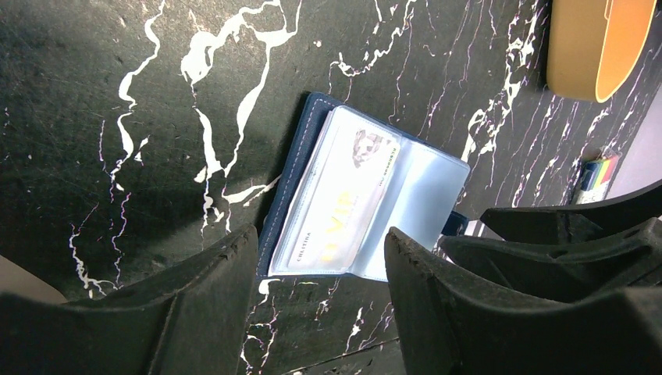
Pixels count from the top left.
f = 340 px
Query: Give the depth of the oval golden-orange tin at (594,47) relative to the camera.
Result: It's about 10.2 in away.
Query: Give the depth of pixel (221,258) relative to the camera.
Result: It's about 4.0 in away.
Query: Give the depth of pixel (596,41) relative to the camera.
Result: It's about 10.1 in away.
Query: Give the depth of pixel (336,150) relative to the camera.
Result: It's about 7.0 in away.
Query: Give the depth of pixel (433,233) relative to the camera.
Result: It's about 9.8 in away.
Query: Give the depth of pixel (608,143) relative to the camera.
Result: It's about 19.9 in away.
